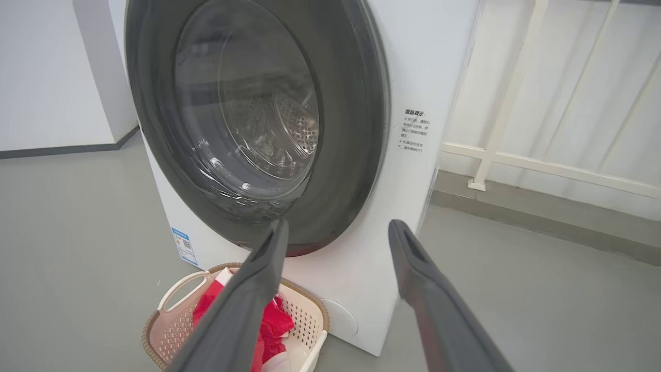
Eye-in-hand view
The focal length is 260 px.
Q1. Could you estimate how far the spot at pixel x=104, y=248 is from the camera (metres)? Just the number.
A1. 0.792

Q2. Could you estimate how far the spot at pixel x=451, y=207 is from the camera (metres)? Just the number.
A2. 1.110

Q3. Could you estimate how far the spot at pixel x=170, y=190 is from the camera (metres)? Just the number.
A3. 0.598

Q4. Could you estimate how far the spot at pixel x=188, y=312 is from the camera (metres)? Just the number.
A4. 0.509

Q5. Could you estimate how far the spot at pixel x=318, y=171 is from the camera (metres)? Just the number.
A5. 0.355

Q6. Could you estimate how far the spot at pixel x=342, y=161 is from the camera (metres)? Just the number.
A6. 0.319

